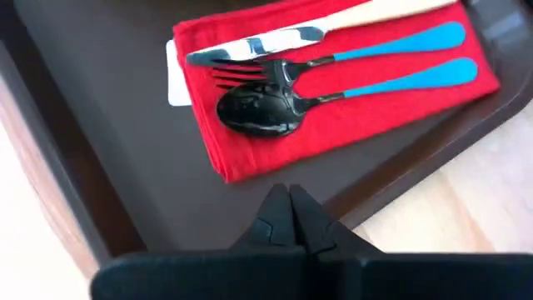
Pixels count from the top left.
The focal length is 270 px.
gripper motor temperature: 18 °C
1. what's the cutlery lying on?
The knife, fork and spoon are lying on a folded red cloth or napkin.
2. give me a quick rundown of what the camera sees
A dark tray with a brown rim holds a folded red napkin with a knife, fork and spoon on it. The fork and spoon have blue handles, and the knife has a cream one. The black gripper is at the bottom edge, and a light surface shows around the tray.
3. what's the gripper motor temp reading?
The gripper motor temperature reads 18 °C.
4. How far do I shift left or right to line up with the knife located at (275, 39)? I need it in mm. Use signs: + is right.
-5
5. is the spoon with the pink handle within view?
There's a spoon in view, but its handle is blue, not pink.
